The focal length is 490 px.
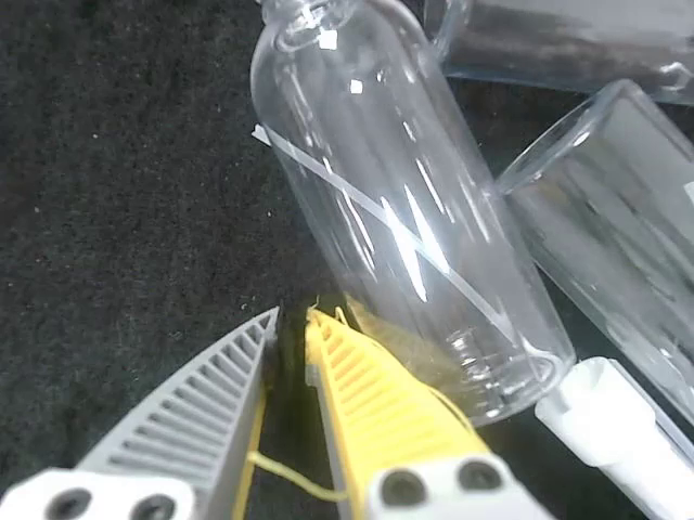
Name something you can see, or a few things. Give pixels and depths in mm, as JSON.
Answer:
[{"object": "bare bottle", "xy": [401, 217], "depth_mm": 111}]

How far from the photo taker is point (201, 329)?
13.5 cm

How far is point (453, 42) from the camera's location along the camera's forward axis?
11.8cm

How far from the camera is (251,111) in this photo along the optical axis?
0.462 ft

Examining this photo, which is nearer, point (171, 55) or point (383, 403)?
point (383, 403)

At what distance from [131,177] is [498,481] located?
0.12 metres

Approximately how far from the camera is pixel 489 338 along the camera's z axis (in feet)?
0.36

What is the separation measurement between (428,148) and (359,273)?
33 millimetres

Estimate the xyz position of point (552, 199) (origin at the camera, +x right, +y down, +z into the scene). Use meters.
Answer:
(0.050, -0.012, 0.113)

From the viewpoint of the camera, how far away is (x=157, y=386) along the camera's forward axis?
133 mm

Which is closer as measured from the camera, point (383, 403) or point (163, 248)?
point (383, 403)

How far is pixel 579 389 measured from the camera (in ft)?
0.39

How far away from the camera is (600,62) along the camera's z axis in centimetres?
11.9

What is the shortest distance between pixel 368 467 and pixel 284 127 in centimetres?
7.8

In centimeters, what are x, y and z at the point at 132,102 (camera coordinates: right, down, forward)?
(-5.7, -4.2, 13.9)

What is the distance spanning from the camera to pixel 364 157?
111 mm
